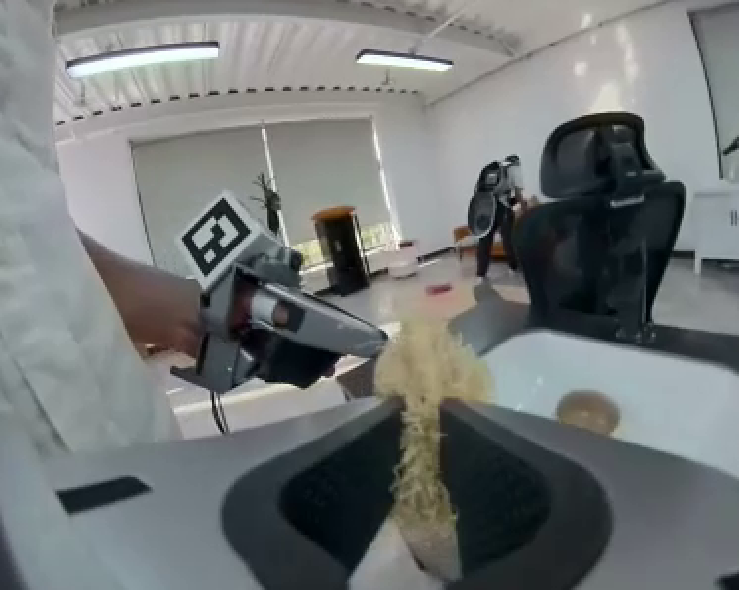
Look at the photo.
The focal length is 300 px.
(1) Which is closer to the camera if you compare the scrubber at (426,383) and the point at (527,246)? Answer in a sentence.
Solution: That would be the scrubber at (426,383).
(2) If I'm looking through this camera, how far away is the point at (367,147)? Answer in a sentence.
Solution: The point at (367,147) sits about 4.14 meters away.
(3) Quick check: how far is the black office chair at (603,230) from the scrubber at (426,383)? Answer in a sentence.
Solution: The distance is about 0.72 meters.
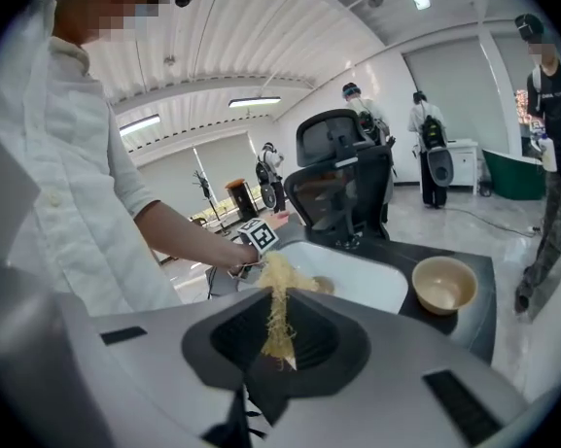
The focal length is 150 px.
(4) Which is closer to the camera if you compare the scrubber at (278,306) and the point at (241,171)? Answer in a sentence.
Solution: That would be the scrubber at (278,306).
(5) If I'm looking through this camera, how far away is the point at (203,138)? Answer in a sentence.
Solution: The point at (203,138) sits about 3.23 meters away.
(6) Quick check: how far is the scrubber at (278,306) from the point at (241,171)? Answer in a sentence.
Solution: The distance is about 4.34 meters.
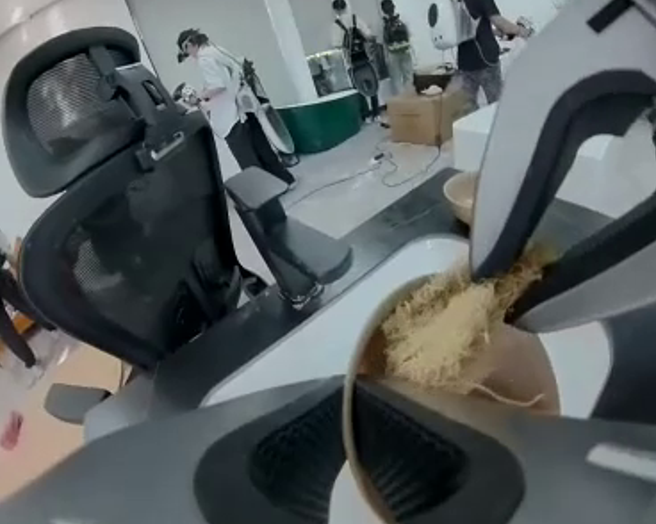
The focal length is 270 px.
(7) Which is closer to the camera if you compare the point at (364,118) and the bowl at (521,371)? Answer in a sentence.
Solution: That would be the bowl at (521,371).
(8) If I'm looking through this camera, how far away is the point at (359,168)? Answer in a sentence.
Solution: The point at (359,168) sits about 2.33 meters away.
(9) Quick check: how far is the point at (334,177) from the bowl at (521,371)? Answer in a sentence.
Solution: The distance is about 2.37 meters.
